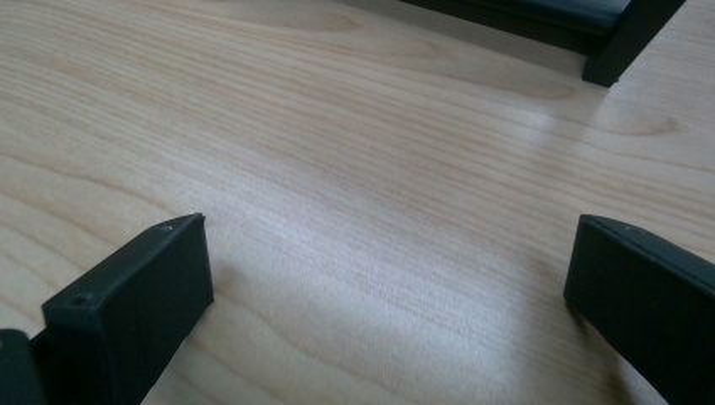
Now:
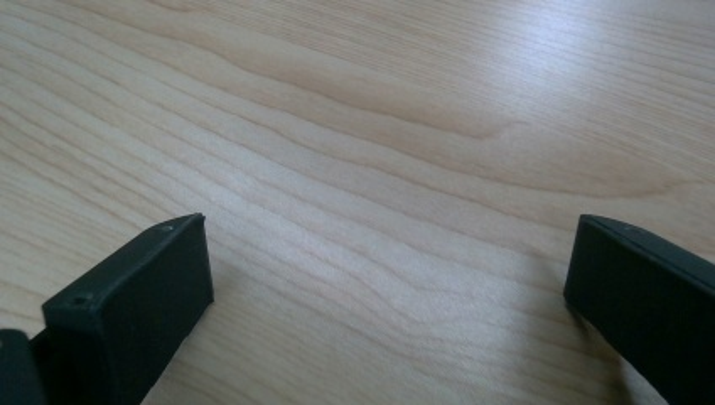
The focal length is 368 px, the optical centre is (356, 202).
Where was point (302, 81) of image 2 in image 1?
[388, 375]
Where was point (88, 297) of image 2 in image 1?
on the gripper
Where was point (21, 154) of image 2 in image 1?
out of view
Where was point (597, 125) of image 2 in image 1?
out of view
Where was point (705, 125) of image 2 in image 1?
out of view
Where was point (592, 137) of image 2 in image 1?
out of view
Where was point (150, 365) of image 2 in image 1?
on the gripper
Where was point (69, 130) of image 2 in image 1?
out of view
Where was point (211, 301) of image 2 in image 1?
on the gripper
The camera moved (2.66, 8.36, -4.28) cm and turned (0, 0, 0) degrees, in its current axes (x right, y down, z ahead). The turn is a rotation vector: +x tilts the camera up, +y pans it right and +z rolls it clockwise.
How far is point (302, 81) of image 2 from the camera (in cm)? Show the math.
Same point in image 1: (388, 375)
Lens distortion: small
With the camera's turn undone = (388, 375) rotated by (0, 0, 0) degrees = (388, 375)
Parallax in y = 375 - 81 = 294 px
Pixels from centre = 375 - 202 = 173 px
Depth = (focal length * move down - pixels from centre * move ahead) / parallax = (368 * 8.36 - 173 * (-4.28)) / 294 = (3076.48 - (-740.44)) / 294 = 3816.92 / 294 = 13.0 cm
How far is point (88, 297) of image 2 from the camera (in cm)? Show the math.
Same point in image 1: it moves with the camera, so can't triangulate
Estimated depth ≈ 5.3 cm
